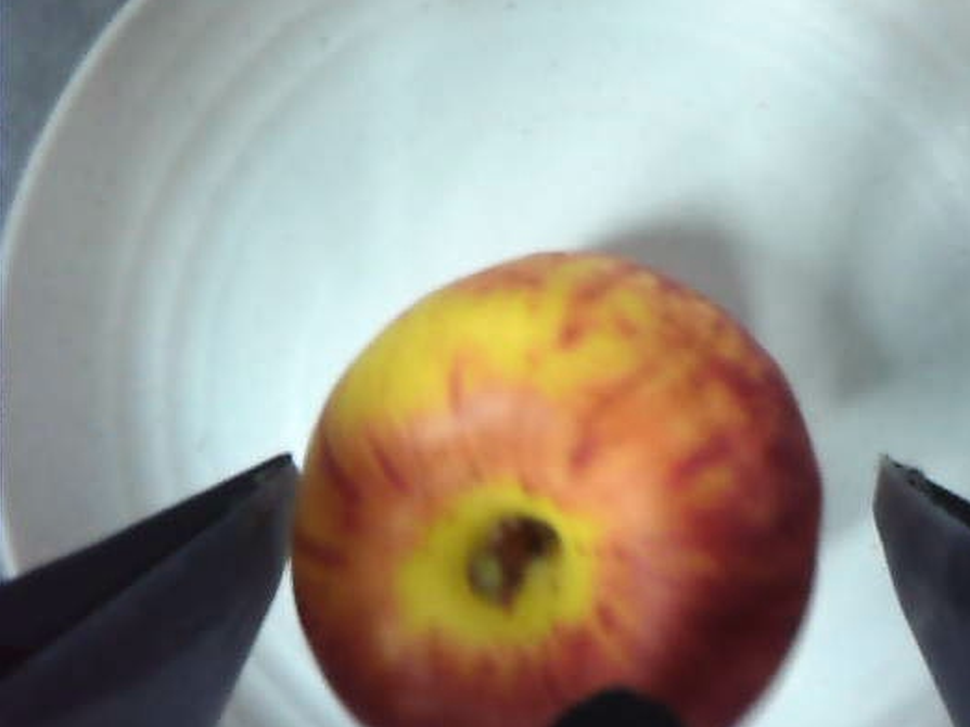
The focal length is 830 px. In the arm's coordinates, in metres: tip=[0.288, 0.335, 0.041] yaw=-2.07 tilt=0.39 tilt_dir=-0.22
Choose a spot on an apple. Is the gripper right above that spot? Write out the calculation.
Apple: pixel (557, 586)
Going straight down, the gripper lands at: (605, 477)
Gap right in the picture: about -0.002 m
Gap up in the picture: about -0.005 m
Picture right, in the arm's axes = (cos(yaw), sin(yaw)) = (cos(-2.07), sin(-2.07)) = (-0.479, -0.878)
Picture up, in the arm's axes = (-sin(yaw), cos(yaw)) = (0.878, -0.479)
Move = gap right * picture right + gap up * picture up = -0.002 * (-0.479, -0.878) + (-0.005) * (0.878, -0.479) = (-0.003, 0.004) m
New position = tip + move = (0.288, 0.335) + (-0.003, 0.004) = (0.285, 0.339) m
Distance to move = sqrt((-0.003)^2 + 0.004^2) = 0.005 m
Lined up (within 0.02 m)? 0.005 < 0.02, so yes
